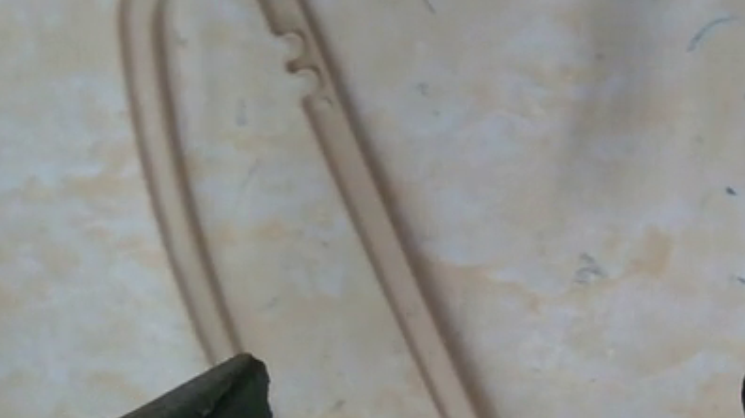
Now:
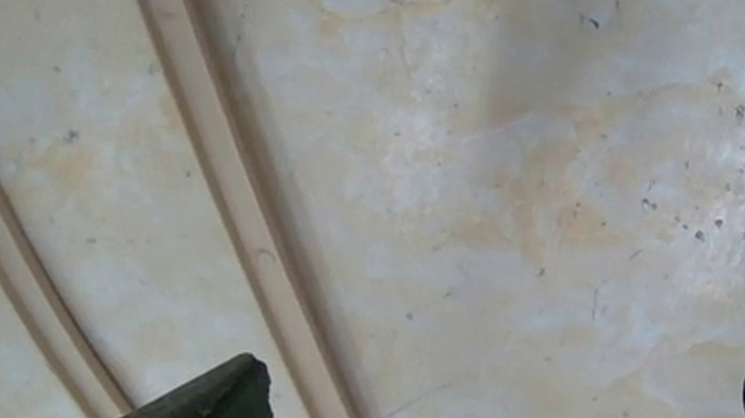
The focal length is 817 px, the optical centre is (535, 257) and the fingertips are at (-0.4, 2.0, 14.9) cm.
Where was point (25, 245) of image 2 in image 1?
out of view
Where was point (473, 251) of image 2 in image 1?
out of view
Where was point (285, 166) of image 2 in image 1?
[505, 414]
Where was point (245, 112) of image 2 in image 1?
[472, 376]
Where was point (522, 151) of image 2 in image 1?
[695, 383]
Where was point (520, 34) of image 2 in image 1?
[683, 295]
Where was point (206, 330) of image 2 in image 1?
out of view
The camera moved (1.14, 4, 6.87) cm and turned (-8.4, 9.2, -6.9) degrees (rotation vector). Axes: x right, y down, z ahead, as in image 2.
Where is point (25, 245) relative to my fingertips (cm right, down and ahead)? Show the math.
Match in image 1: out of view, so can't triangulate
Depth ≈ 29.1 cm
Right of the camera ≈ -18.4 cm
Down from the camera ≈ -0.4 cm
From the fingertips = (right, down, depth) − fingertips = (-18.4, -0.4, 29.1) − (-0.4, 2.0, 14.9) = (-18.0, -2.4, 14.2) cm
Is that point where the fingertips would close? no
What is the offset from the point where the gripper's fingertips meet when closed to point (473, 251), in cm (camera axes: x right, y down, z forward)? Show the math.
Match in image 1: out of view, so can't triangulate
Depth ≈ 28.0 cm
Right of the camera = (x − centre x) × depth ÷ focal length = (473 − 535) × 28.0 ÷ 817 = -2.1 cm
Down from the camera = (y − centre y) × depth ÷ focal length = (251 − 257) × 28.0 ÷ 817 = -0.2 cm
From the fingertips = (right, down, depth) − fingertips = (-2.1, -0.2, 28.0) − (-0.4, 2.0, 14.9) = (-1.7, -2.2, 13.1) cm
Is that point where the fingertips would close? no
